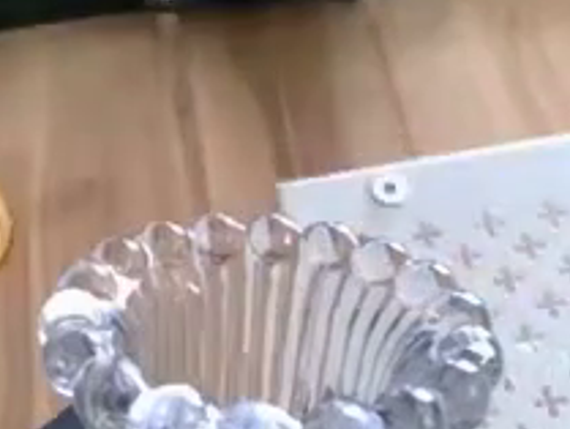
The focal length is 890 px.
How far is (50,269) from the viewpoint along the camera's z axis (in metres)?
0.41

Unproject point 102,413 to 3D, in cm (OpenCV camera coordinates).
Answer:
(-1.6, 1.7, 7.5)

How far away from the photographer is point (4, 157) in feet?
1.44

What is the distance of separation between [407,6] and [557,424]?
1.057 ft

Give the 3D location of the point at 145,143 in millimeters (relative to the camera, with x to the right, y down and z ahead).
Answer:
(-71, -36, 443)

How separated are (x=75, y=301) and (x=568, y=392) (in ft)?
0.51

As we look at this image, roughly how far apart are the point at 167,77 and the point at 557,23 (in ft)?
0.66

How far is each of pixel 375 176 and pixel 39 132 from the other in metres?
0.25

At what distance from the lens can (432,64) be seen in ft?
1.54

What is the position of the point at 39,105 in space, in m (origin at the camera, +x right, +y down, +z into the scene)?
(-0.130, -0.057, 0.456)

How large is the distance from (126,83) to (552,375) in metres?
0.31

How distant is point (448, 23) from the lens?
483 millimetres

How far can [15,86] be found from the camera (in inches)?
18.21

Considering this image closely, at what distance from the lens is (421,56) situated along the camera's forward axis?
1.549ft

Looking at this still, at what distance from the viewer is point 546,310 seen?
0.23m

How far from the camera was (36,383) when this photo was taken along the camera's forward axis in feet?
1.23

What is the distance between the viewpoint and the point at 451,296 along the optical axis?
0.09 meters
